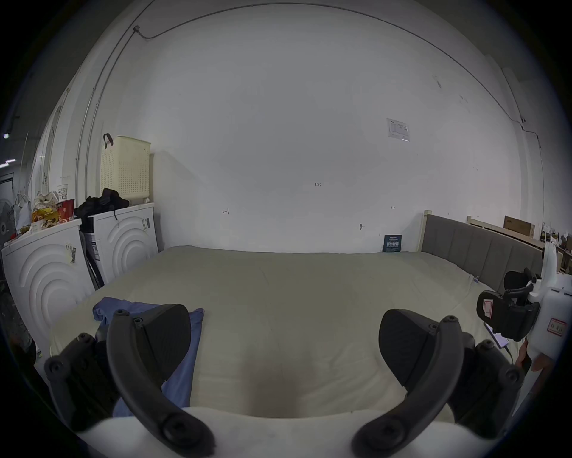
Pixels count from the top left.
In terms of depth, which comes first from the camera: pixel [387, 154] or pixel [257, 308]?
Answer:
pixel [257, 308]
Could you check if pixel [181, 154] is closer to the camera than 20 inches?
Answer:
nope
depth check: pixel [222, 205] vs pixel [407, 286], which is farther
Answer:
pixel [222, 205]
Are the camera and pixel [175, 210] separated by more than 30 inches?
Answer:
yep
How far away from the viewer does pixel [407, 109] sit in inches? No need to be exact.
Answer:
37
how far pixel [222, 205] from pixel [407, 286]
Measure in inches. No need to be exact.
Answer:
49
